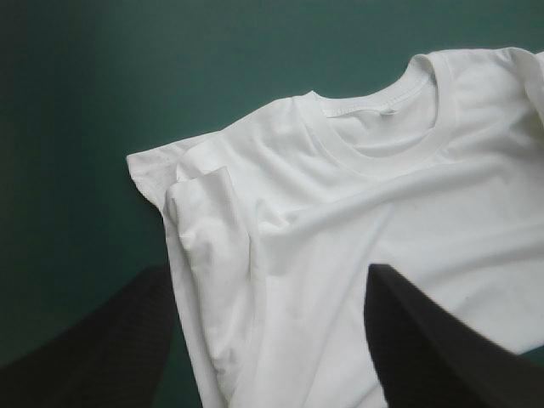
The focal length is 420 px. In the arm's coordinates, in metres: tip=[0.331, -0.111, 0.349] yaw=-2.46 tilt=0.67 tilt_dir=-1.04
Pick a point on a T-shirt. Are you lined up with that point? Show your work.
T-shirt: at (365, 195)
Where the gripper would land if lowered straight down: (238, 307)
Gap right in the image ~ 0.124 m
Gap up in the image ~ 0.100 m
Image right, in the arm's axes = (cos(yaw), sin(yaw)) = (cos(-2.46), sin(-2.46)) = (-0.777, -0.630)
Image up, in the arm's axes = (-sin(yaw), cos(yaw)) = (0.630, -0.777)
Move = gap right * image right + gap up * image up = 0.124 * (-0.777, -0.630) + 0.100 * (0.630, -0.777) = (-0.033, -0.156) m
New position = tip + move = (0.331, -0.111) + (-0.033, -0.156) = (0.298, -0.267) m
Length of the move = sqrt((-0.033)**2 + (-0.156)**2) = 0.159 m
Lined up (within 0.02 m)? 0.159 >= 0.02, so no
